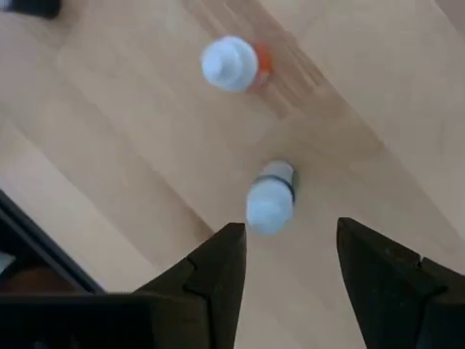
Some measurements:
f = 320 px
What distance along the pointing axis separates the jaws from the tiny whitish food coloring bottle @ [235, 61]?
0.006 m.
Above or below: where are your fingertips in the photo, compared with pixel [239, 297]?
Above.
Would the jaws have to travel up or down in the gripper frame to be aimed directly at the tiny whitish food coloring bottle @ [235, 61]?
Up.
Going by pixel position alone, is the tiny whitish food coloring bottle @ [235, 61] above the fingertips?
Yes.
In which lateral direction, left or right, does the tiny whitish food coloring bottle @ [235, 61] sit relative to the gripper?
Left.
